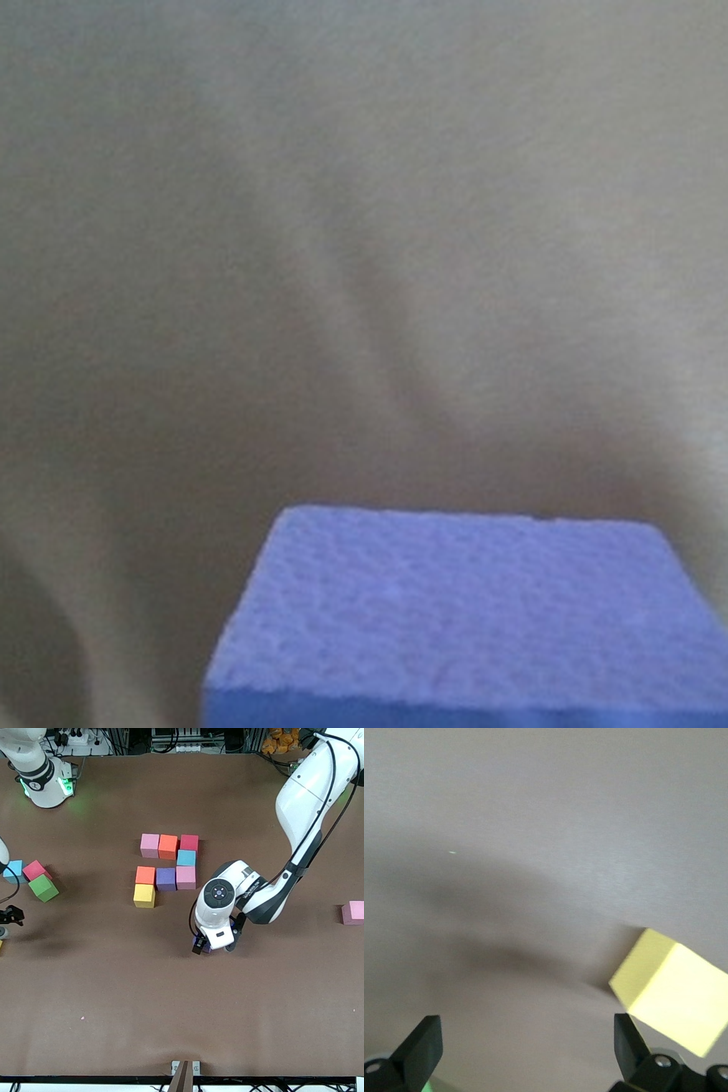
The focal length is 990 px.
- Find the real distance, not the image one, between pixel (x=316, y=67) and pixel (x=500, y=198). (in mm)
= 32
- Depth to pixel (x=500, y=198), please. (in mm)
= 144
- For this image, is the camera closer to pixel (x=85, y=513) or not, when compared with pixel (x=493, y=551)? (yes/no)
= No.
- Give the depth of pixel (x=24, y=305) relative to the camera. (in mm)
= 150
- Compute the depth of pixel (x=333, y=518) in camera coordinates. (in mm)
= 138
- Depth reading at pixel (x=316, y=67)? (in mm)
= 143
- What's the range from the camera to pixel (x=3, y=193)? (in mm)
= 148
